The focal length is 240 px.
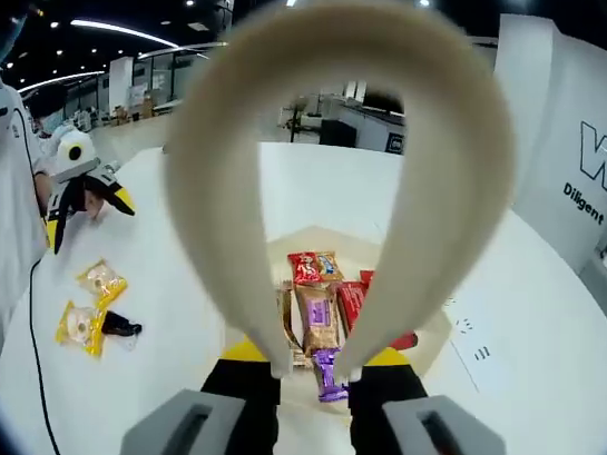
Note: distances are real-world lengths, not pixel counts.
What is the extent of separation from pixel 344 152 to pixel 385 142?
5.082ft

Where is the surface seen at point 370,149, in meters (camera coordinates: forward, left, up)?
(2.238, -0.676, 0.797)

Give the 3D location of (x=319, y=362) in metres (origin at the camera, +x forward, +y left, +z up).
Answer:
(0.154, -0.011, -0.100)

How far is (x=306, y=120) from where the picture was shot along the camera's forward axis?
3690 mm

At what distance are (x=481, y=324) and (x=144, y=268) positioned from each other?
408mm

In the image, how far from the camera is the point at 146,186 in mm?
389

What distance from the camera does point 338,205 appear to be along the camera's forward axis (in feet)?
1.32

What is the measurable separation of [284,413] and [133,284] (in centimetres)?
20.2

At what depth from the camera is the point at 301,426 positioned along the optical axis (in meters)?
0.12

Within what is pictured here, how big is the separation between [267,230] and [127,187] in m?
0.34

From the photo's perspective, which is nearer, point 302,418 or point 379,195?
point 302,418

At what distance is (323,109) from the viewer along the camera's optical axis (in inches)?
145.17

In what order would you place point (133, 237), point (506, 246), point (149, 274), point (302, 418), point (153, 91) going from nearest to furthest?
1. point (302, 418)
2. point (149, 274)
3. point (133, 237)
4. point (506, 246)
5. point (153, 91)

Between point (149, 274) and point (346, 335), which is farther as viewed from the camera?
point (149, 274)

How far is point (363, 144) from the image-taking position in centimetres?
234.5

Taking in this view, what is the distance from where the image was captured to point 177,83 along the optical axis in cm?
407.4

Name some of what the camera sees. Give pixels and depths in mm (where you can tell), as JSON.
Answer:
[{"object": "beige tray", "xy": [325, 239], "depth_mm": 276}, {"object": "purple snack packet", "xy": [328, 375]}]

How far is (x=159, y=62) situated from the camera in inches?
145.42
